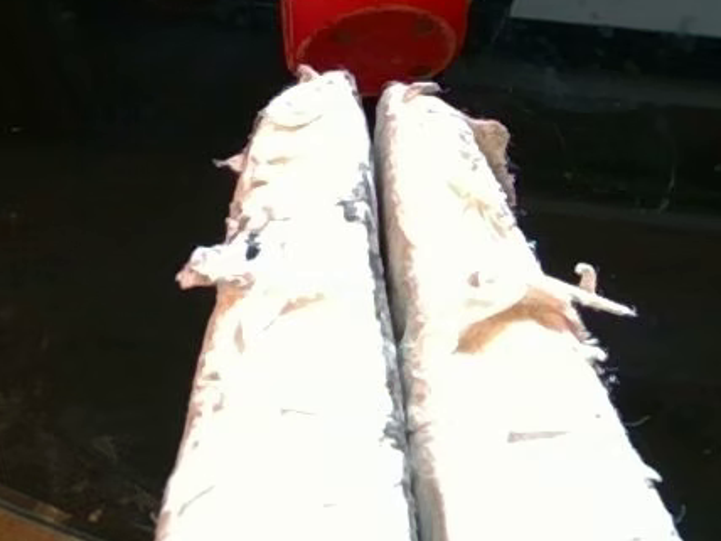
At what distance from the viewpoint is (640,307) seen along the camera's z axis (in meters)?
0.296

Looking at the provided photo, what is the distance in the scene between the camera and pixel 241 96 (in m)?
0.311

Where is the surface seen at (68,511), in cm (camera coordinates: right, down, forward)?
(-7.2, 5.9, 26.5)

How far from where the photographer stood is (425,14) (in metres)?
0.275

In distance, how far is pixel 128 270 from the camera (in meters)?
0.290

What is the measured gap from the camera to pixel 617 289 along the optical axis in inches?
11.76

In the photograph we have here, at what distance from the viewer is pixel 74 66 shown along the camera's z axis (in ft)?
1.024

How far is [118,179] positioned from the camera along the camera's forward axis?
29.9cm

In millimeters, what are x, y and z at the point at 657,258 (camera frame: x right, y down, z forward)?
(80, -4, 302)

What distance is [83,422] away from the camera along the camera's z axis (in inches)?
10.79

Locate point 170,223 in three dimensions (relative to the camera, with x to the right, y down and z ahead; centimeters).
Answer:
(-5.3, -1.3, 29.6)

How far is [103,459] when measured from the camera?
0.890ft
